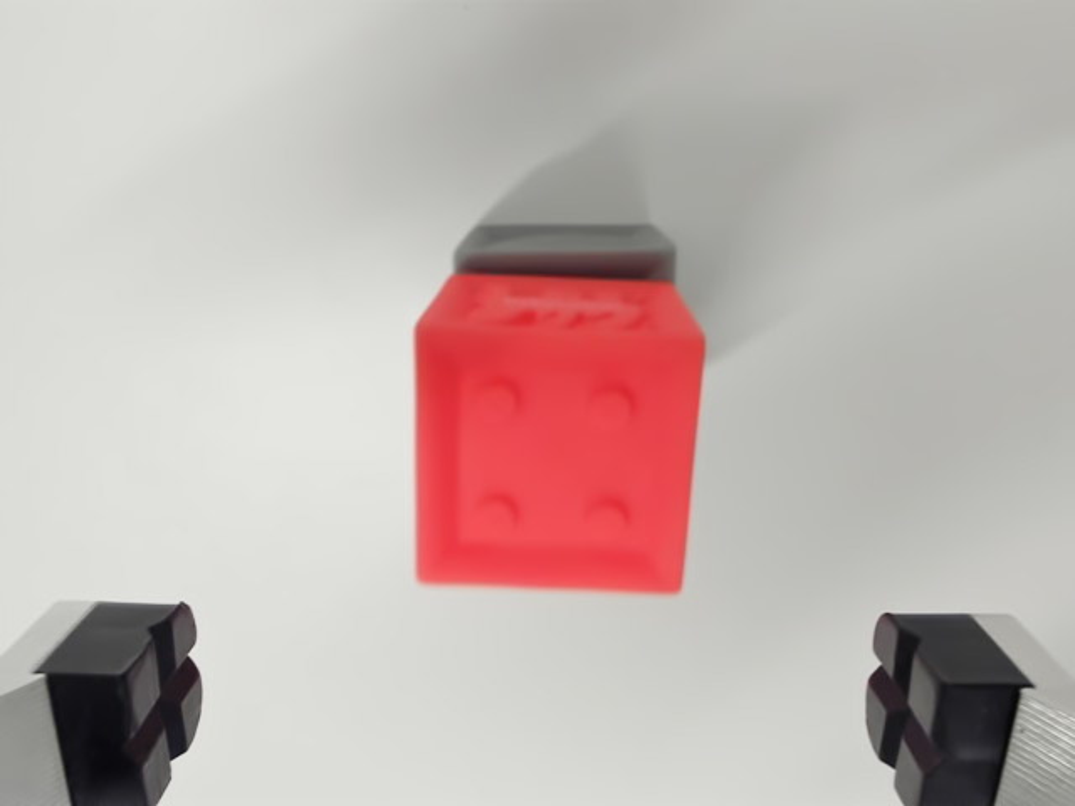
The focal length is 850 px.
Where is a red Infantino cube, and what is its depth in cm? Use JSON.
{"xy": [561, 385], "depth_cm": 16.3}
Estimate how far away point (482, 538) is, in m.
0.172
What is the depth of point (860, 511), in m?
0.282
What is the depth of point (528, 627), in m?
0.297
